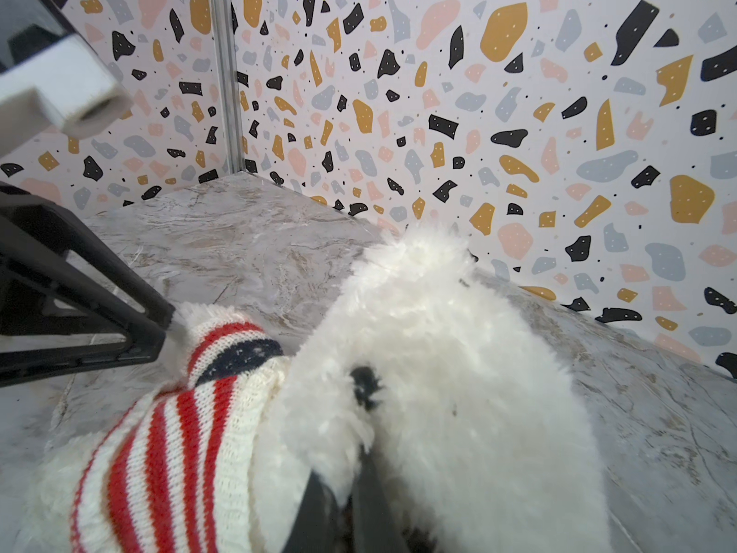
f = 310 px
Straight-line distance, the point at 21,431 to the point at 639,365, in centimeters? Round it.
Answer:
70 cm
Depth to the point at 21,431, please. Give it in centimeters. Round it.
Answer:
25 cm
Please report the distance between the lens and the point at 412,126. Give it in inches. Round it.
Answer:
22 in
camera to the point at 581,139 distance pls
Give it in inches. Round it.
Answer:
18 in
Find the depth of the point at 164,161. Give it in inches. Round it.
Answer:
26 in
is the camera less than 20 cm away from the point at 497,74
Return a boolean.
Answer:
false
